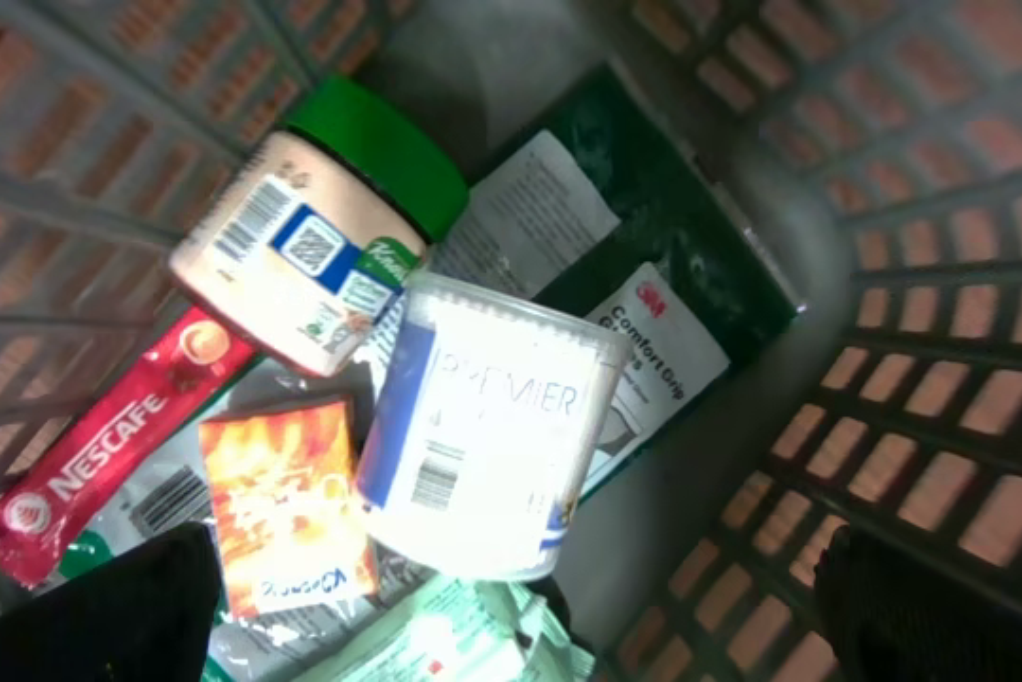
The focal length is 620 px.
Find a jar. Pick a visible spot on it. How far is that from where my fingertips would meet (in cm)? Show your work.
Where the fingertips would meet: pixel (514, 559), depth ≈ 9.5 cm
Jar: pixel (296, 262), depth ≈ 18.2 cm
Forward = object depth - fingertip depth = 18.2 - 9.5 = 8.7 cm
Right of the fingertips ≈ -6.6 cm
Down from the fingertips ≈ -5.7 cm
Total distance = √(forward² + right² + down²) = √(8.7² + (-6.6)² + (-5.7)²) = 12.3 cm
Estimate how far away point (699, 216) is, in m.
0.260
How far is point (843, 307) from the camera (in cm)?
27.1
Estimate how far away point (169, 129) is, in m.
0.161
